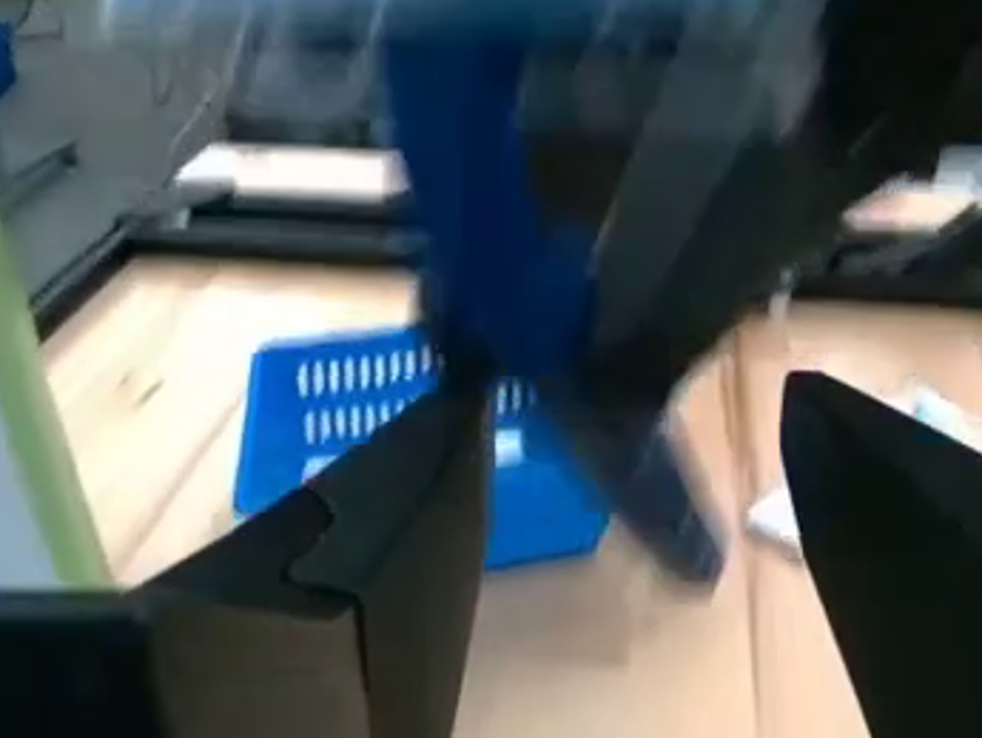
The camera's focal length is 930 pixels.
Along the gripper's pointing direction, would the blue tray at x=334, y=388 lie beyond a 15 cm advance? Yes.
How big is the sideways gap from the hand to the blue tray, and which way, in centimetres? Left: 11.8 cm.
